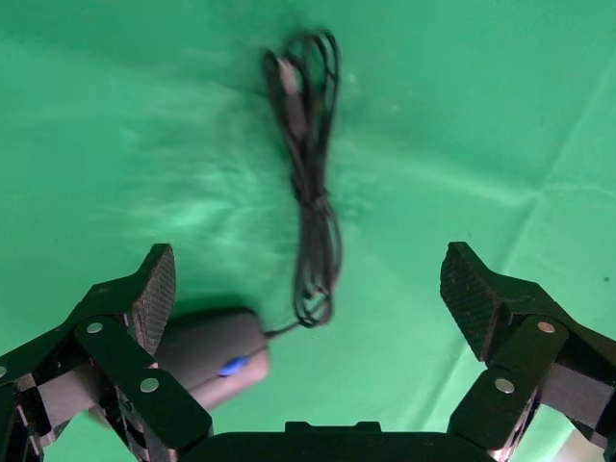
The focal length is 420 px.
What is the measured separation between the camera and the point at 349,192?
23.0 cm

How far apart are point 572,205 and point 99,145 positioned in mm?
280

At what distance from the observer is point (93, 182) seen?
19.0 centimetres

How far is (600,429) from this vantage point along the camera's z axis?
3.84 inches

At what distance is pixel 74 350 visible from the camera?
3.80 inches

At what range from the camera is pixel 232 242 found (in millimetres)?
219

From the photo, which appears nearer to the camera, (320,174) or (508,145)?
(320,174)

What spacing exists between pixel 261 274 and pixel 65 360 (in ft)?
0.45

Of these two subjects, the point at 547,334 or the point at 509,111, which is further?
the point at 509,111

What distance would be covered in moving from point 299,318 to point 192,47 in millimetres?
152

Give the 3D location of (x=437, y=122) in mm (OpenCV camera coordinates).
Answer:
(70, -59, 232)

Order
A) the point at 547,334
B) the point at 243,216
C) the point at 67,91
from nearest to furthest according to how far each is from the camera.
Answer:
1. the point at 547,334
2. the point at 67,91
3. the point at 243,216

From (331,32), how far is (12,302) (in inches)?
7.94

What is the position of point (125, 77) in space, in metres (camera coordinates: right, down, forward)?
(-0.080, -0.067, 0.180)

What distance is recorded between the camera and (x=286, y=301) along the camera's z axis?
23.7 centimetres

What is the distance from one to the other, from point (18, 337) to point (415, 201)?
222 millimetres

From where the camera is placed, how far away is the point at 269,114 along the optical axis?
0.665ft

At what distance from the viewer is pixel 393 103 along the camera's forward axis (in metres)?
0.22

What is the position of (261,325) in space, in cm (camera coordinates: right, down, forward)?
(-2.6, 5.3, 23.3)

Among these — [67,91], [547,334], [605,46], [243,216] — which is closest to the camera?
[547,334]

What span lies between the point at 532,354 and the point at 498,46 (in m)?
0.19

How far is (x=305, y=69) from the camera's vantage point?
19.0cm
